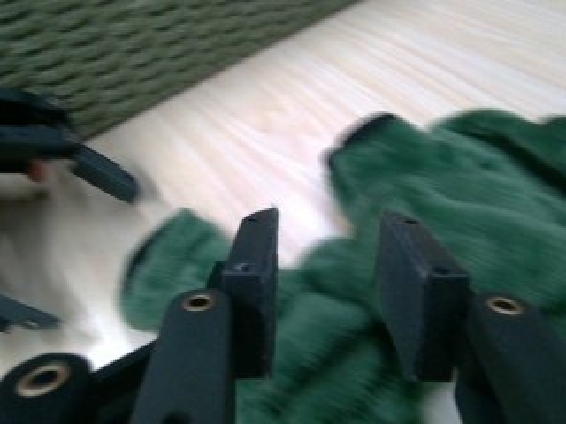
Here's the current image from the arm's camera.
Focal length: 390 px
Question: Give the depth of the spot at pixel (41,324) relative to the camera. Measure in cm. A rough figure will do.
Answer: 19 cm

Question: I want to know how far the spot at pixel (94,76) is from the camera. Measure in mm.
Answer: 264 mm

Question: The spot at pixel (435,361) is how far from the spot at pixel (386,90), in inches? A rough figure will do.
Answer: 9 in

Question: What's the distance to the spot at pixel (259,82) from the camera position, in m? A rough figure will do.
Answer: 0.30 m

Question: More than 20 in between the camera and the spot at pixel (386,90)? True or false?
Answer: False

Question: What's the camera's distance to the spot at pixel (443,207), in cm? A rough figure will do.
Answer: 16 cm

